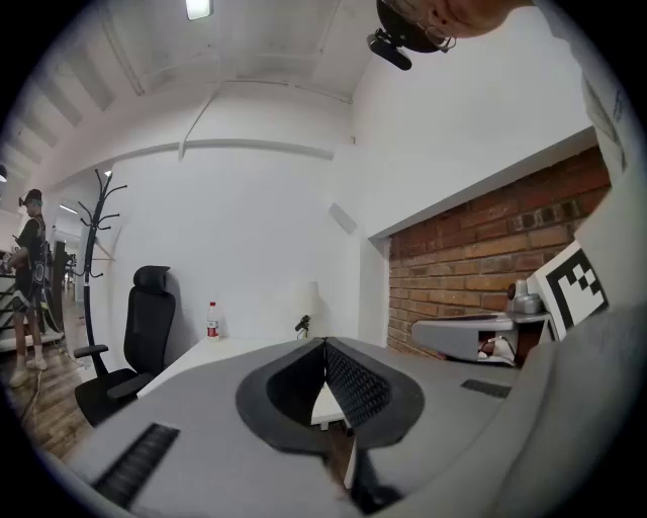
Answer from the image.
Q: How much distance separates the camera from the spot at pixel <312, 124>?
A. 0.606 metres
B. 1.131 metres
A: B. 1.131 metres
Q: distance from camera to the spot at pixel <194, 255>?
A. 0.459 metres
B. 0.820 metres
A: B. 0.820 metres
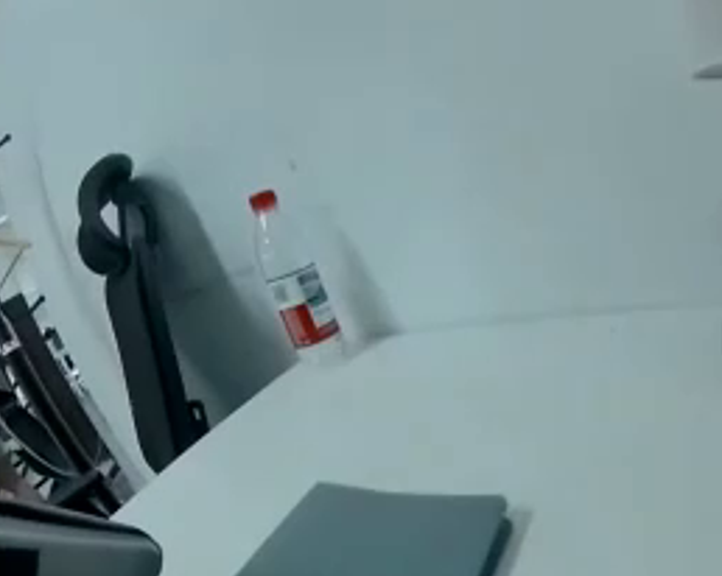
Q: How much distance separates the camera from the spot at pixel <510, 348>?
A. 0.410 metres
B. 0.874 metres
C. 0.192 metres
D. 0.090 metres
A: A. 0.410 metres
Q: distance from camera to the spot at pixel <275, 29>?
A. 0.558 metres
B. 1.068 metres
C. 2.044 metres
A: A. 0.558 metres
